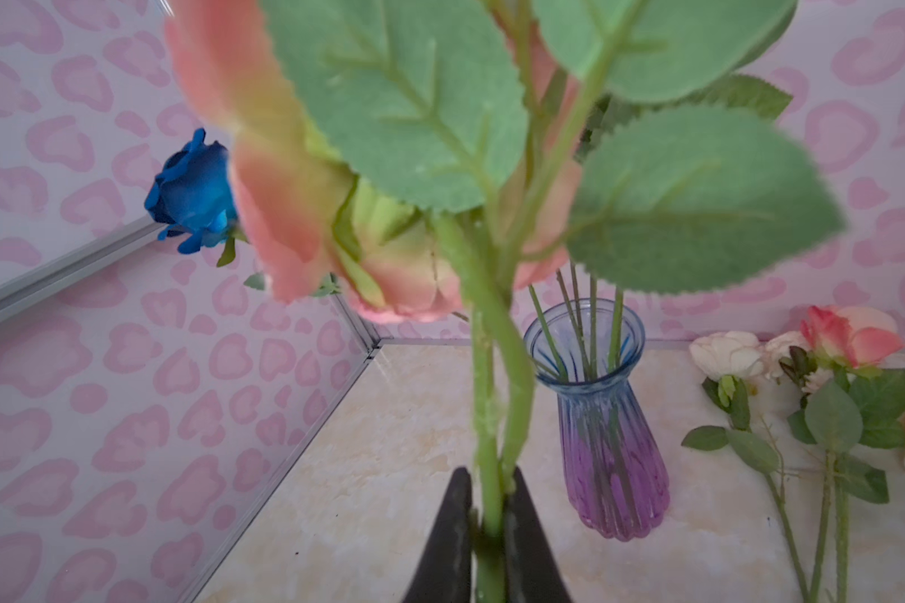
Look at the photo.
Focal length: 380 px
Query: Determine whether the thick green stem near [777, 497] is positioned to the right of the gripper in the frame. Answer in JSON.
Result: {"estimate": true}
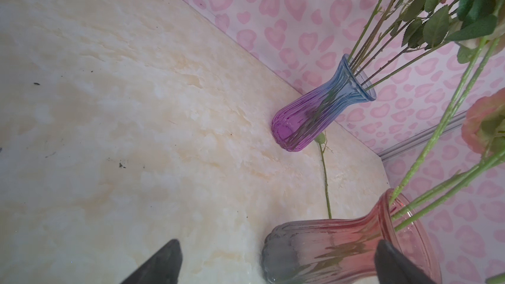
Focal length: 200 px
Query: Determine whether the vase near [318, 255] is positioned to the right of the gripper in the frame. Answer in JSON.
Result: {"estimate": true}
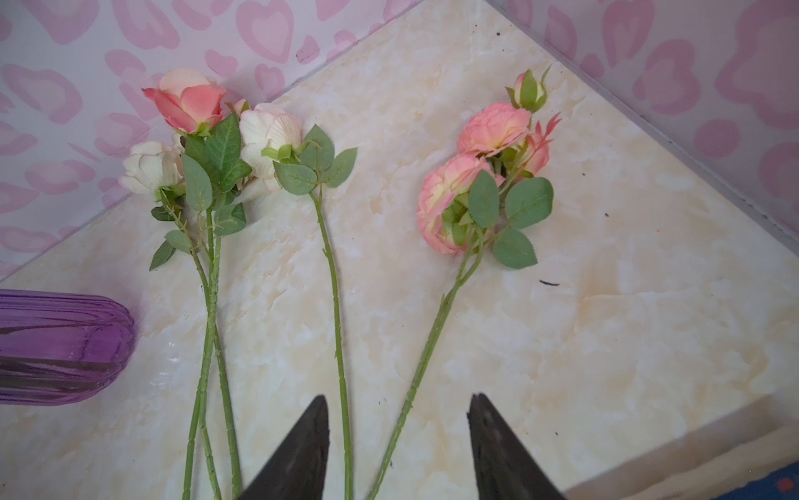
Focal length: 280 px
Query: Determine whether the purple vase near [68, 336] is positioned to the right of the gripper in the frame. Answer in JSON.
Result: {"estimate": false}
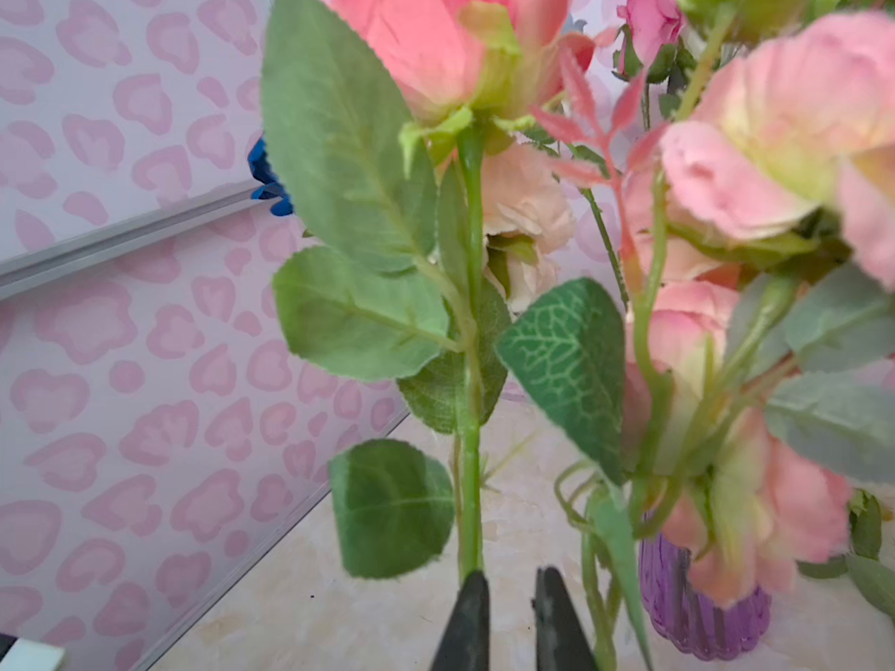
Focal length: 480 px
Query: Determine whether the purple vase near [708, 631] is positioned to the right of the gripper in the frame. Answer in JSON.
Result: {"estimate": true}
